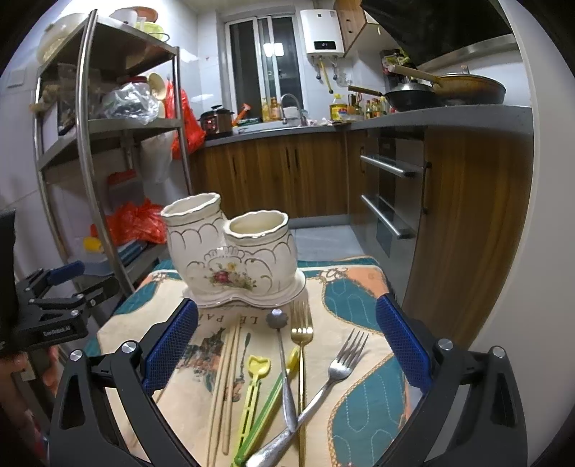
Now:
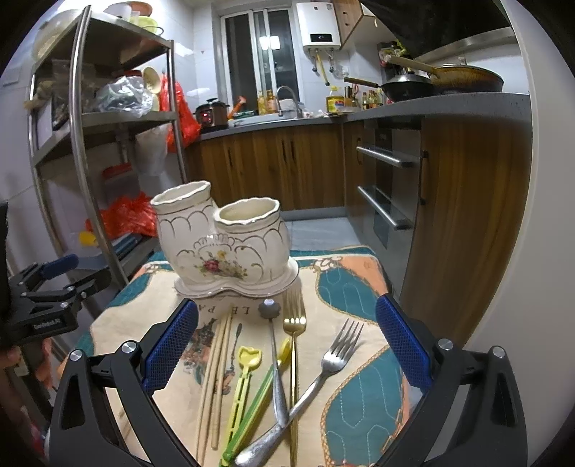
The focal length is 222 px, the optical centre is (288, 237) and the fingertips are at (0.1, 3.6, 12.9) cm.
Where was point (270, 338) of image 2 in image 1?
[278, 347]
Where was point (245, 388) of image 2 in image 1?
[255, 395]
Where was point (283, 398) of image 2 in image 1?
[292, 405]
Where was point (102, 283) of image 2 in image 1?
[110, 291]
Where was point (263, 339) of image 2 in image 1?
[271, 348]
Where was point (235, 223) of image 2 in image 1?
[246, 237]
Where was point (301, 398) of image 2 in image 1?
[309, 404]
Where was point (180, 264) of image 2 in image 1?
[189, 274]
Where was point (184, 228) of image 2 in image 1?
[195, 240]
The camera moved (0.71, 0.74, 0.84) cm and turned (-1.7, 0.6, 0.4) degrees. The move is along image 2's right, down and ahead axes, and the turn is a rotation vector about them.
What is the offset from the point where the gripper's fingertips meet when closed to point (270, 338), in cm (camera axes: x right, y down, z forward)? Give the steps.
In image 1: (278, 347)
Lens distortion: small
Without the rotation = (278, 347) rotated by (1.7, -0.6, -0.4) degrees = (277, 339)
Shift in x = 277 - 270 = 7 px, too small to triangulate
Depth: about 23.1 cm
Right of the camera: about -2.0 cm
Down from the camera: about 11.3 cm
Offset = (right, down, depth) - fingertips = (-2.0, 11.3, 23.1) - (0.1, 3.6, 12.9) = (-2.1, 7.7, 10.2) cm
Between the fingers? no
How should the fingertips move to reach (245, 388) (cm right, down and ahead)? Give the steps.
In image 1: (255, 395)
Lens distortion: too large to triangulate
Depth: about 17.1 cm
Right of the camera: about -4.0 cm
Down from the camera: about 14.2 cm
Offset = (right, down, depth) - fingertips = (-4.0, 14.2, 17.1) - (0.1, 3.6, 12.9) = (-4.1, 10.6, 4.2) cm
Between the fingers? no
